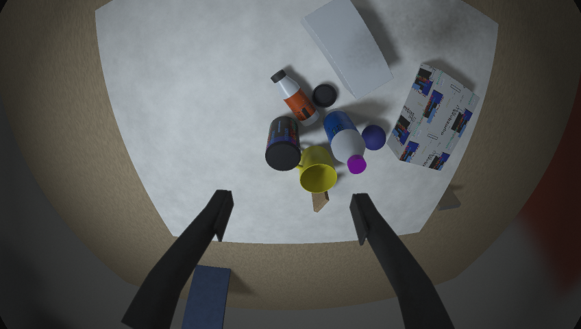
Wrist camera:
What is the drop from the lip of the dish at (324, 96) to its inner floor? 0.010 m
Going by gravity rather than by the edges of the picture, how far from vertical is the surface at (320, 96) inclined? 89 deg
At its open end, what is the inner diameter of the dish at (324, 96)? 0.048 m
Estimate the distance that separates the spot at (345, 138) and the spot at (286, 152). 0.106 m
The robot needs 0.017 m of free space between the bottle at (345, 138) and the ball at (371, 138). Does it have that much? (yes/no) yes
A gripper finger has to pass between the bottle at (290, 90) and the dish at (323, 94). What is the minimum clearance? 0.005 m
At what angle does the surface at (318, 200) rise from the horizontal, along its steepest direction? 89 deg
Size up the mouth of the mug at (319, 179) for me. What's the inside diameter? 0.082 m
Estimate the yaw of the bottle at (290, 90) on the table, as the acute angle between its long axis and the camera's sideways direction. 54 deg
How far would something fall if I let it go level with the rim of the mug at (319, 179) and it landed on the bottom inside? 0.078 m
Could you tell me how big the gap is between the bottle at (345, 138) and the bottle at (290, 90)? 0.018 m
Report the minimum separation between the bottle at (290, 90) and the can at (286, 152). 0.012 m
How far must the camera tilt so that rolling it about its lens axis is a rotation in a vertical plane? 54 deg
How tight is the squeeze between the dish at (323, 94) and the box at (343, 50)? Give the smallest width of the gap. 0.021 m
